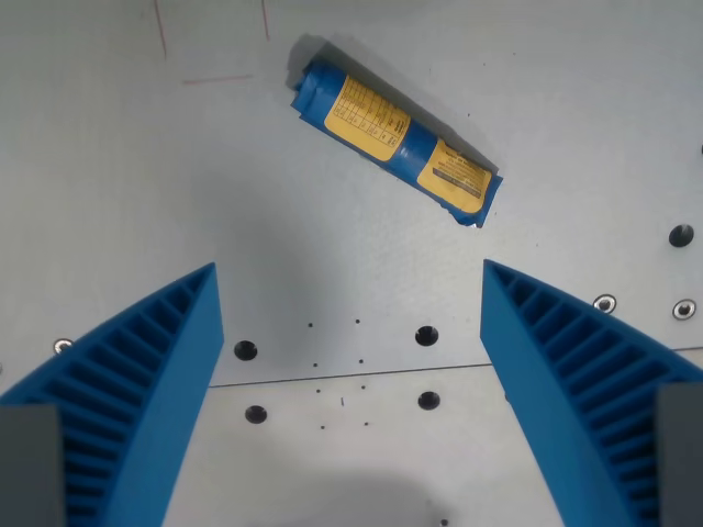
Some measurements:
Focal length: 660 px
Depth estimate for point column 392, row 295, please. Measure in inches. Leave out the unit.
19.3
Compare the depth of point column 444, row 135 and point column 454, row 387; which is closer to the camera?
point column 444, row 135
Tell me how far into the scene point column 590, row 110 sits, measured from the camera. Measure in inches. Leave out the unit.
17.2
